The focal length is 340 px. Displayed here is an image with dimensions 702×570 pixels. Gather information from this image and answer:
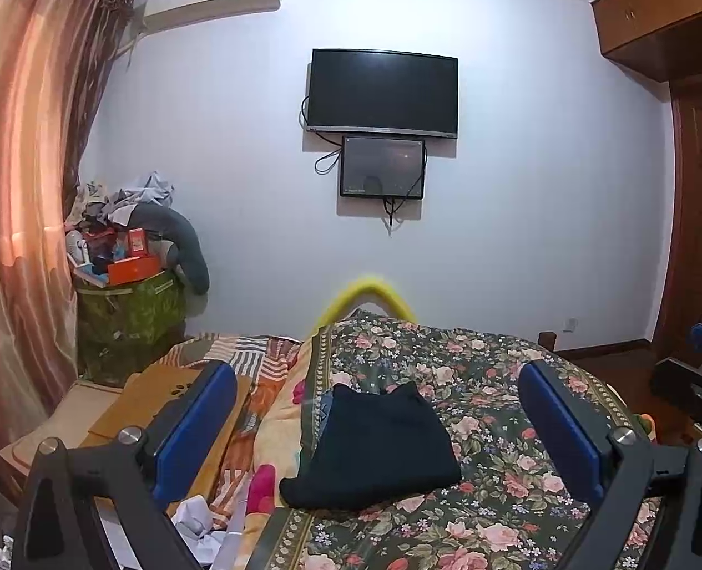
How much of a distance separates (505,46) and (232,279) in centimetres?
192.5

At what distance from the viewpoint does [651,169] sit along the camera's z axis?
4.964 ft

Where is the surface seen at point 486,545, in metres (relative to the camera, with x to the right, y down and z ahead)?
(0.154, 0.320, 0.298)

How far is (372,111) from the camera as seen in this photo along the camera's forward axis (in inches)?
56.23

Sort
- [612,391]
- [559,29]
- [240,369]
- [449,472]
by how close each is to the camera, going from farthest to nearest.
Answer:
[559,29], [240,369], [612,391], [449,472]

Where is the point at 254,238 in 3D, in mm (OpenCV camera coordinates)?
(-483, -229, 1641)

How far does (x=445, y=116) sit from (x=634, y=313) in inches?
74.65

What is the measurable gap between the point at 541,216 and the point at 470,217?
430 millimetres

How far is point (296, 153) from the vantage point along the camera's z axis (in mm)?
1545

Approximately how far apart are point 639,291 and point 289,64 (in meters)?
2.620

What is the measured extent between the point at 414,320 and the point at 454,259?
1.250 ft

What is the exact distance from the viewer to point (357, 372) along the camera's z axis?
83.4 centimetres

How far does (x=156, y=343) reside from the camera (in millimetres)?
1358

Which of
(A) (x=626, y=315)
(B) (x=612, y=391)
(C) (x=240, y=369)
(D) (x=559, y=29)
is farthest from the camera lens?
(A) (x=626, y=315)

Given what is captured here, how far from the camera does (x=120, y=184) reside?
4.857ft

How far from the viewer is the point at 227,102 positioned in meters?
1.469

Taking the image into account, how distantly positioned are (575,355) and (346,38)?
231.8cm

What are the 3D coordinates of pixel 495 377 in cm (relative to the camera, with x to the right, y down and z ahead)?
(35.2, 23.4, 76.8)

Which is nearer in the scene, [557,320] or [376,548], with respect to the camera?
[376,548]

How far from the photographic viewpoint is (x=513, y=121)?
148.2 cm

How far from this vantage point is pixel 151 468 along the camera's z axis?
7.5 cm

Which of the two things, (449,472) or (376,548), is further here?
(449,472)
